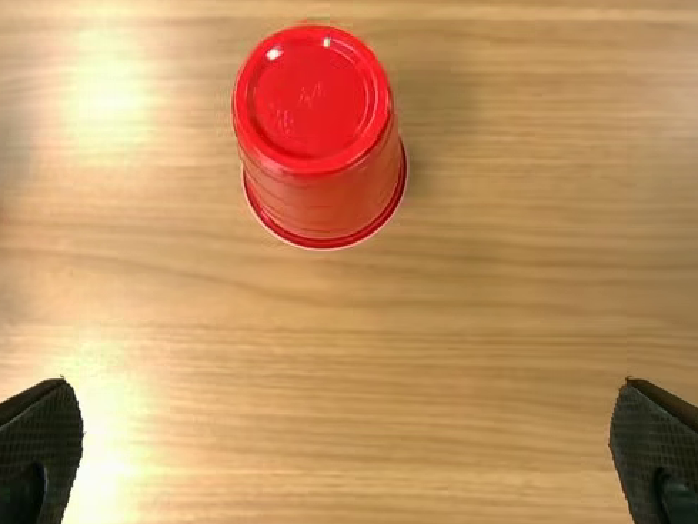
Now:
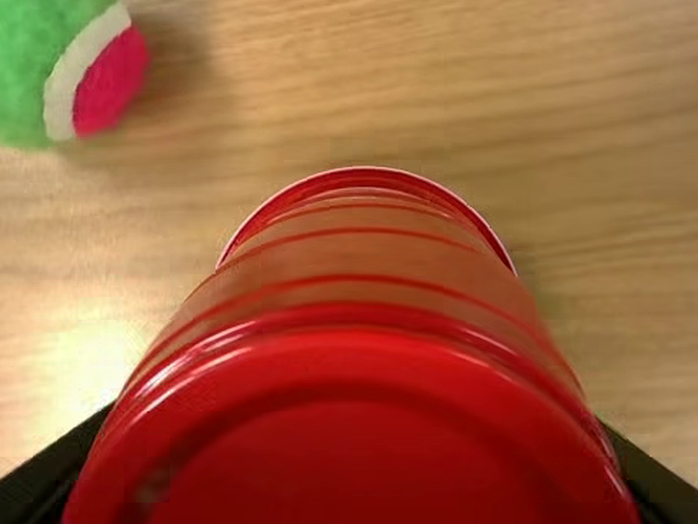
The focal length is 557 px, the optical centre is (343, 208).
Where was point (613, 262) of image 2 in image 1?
[635, 355]
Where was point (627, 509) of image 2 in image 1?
on the gripper
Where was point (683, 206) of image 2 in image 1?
[684, 328]
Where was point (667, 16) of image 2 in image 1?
[687, 206]
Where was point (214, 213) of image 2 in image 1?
[384, 275]
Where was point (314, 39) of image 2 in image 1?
[467, 178]
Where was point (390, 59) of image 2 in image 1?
[512, 199]
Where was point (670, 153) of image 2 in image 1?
[679, 292]
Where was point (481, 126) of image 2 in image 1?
[563, 252]
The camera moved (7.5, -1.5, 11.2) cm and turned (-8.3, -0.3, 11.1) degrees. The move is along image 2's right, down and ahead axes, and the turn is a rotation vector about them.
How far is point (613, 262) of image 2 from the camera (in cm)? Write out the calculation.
Same point in image 1: (635, 355)
Lens distortion: small
With the camera's turn undone = (635, 355) rotated by (8.3, 0.3, -11.1) degrees = (648, 215)
Shift in y = 215 − 262 = -47 px
Pixels from centre = 215 − 208 = 7 px
Depth = (focal length × move down − pixels from centre × move ahead) ÷ shift = (557 × (-1.5) − 7 × 11.2) ÷ (-47) = (-835.5 − 78.4) ÷ (-47) = -913.9 ÷ (-47) = 19.4 cm
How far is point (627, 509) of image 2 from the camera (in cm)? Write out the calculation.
Same point in image 1: it moves with the camera, so can't triangulate
Estimated depth ≈ 7.0 cm
